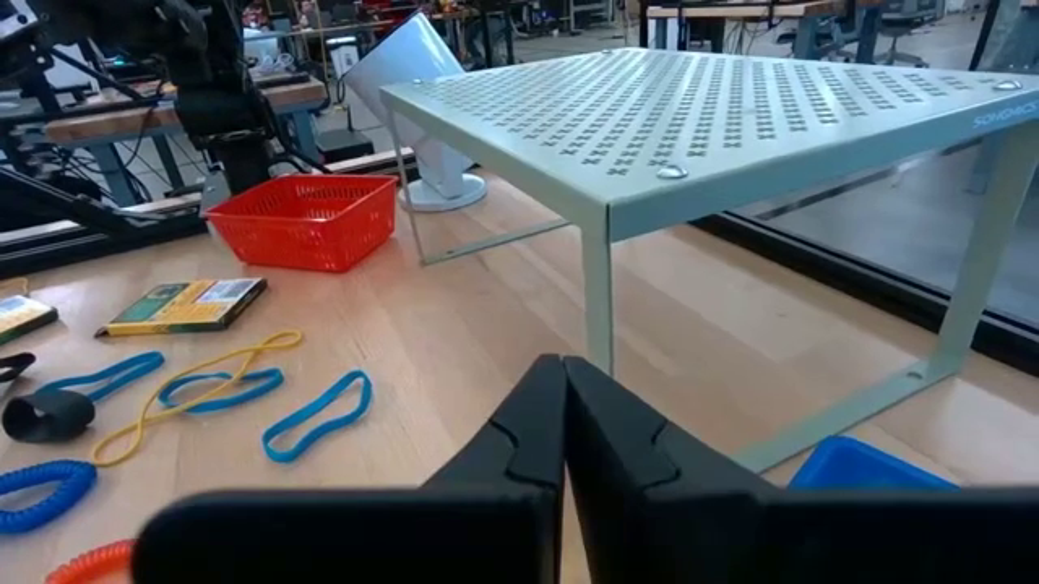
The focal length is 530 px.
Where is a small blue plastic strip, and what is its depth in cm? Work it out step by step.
Position in the image: (280, 455)
Endpoints: (267, 455), (370, 384)
Size in the image = sqrt((370 - 267)^2 + (455 - 384)^2) = 125 px
Actual size: about 6.6 cm
Distance from the camera = focal length * actual size / size in the image = 530 * 6.6 / 125 = 28.0 cm
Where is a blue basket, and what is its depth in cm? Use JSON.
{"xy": [846, 464], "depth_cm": 17.8}
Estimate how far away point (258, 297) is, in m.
0.443
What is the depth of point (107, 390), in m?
0.344
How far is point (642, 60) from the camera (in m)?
0.390
